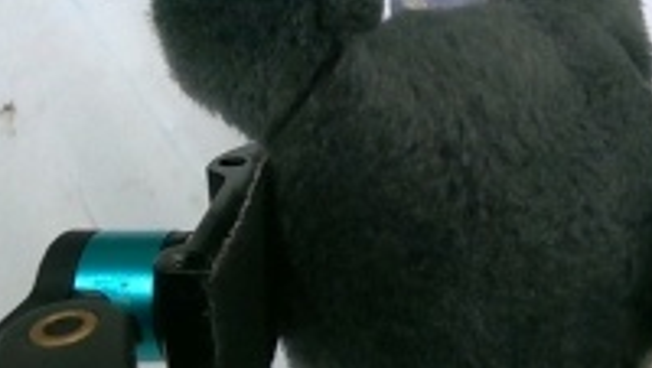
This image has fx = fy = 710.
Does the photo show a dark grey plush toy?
Yes.
